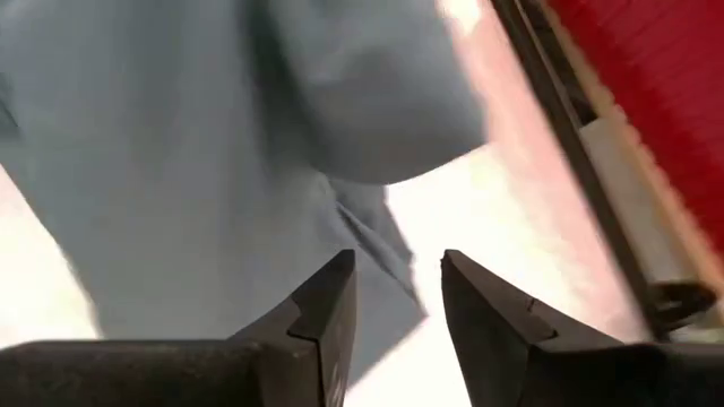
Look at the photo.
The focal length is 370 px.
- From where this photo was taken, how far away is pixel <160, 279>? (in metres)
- It's roughly 0.276 m from the lens.
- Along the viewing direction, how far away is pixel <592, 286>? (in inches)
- Somewhere near 17.0 in.
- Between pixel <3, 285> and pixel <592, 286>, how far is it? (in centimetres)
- Best guess: 57.8 cm.
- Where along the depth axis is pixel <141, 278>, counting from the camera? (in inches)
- Roughly 10.9 in.
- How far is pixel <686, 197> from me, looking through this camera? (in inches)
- About 17.8 in.
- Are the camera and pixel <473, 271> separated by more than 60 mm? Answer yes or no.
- Yes
